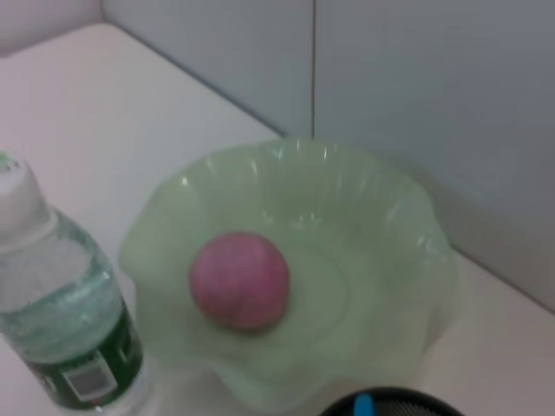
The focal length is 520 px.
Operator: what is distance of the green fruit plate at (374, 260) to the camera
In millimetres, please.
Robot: Somewhere near 384 mm.
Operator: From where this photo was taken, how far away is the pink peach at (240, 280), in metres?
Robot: The pink peach at (240, 280) sits about 0.324 m away.
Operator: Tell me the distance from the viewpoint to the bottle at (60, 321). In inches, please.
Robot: About 9.8 in.
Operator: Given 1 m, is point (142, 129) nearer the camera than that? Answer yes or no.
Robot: Yes
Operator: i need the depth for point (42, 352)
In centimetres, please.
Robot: About 25.5 cm.
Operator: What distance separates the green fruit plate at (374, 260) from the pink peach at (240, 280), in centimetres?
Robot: It's about 11.0 cm.
